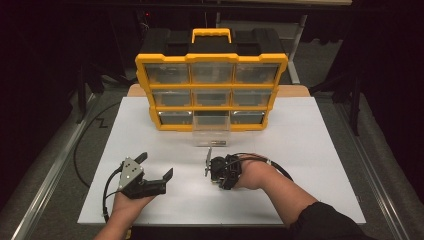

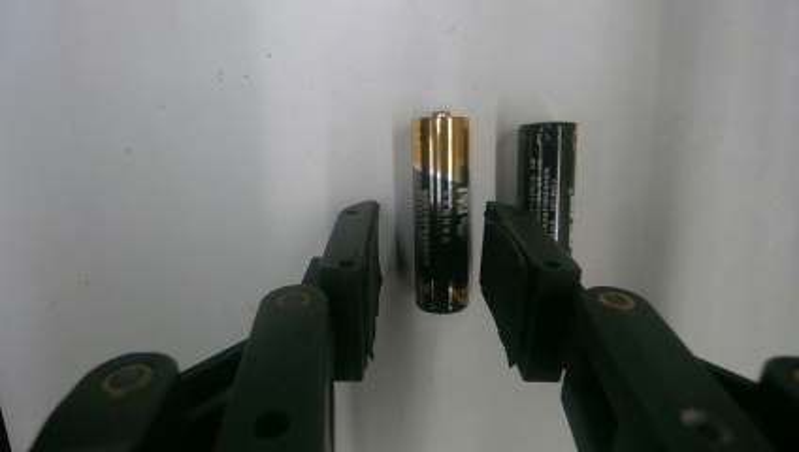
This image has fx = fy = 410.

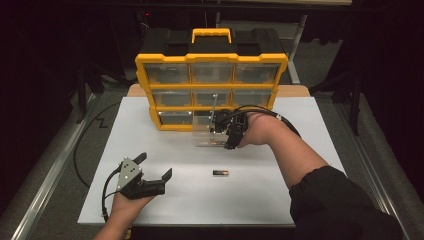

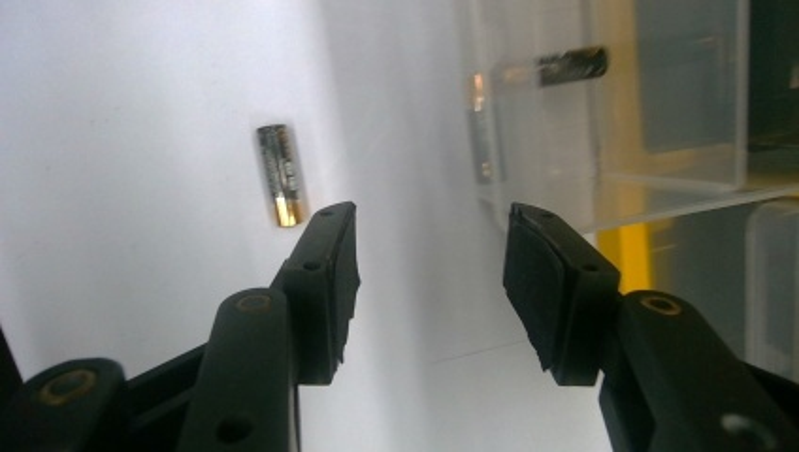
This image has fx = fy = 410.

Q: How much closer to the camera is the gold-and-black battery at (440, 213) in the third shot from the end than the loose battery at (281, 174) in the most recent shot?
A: 107 mm.
